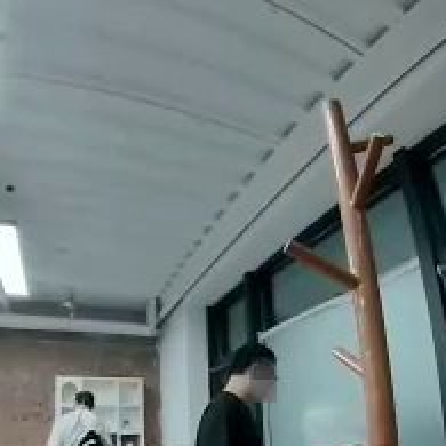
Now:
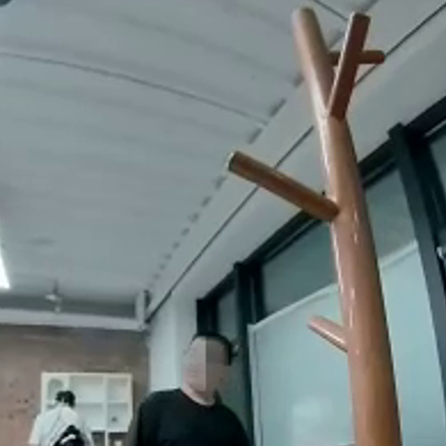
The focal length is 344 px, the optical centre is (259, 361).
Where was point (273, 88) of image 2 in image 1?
[286, 112]
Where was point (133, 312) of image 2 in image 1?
[144, 318]
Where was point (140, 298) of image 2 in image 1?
[151, 305]
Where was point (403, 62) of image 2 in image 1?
[407, 93]
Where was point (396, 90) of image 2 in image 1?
[401, 118]
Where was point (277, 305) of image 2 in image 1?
[286, 314]
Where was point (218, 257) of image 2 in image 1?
[229, 267]
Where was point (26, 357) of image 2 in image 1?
[39, 361]
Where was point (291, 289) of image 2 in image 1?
[300, 298]
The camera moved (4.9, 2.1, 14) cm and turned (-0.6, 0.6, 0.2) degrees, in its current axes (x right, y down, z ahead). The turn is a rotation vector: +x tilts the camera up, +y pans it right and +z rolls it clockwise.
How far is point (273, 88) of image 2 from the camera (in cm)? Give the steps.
In image 1: (286, 112)
Lens distortion: too large to triangulate
Estimated depth ≈ 155.7 cm
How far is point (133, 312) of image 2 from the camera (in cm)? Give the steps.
In image 1: (144, 318)
Lens distortion: too large to triangulate
Estimated depth ≈ 440.2 cm
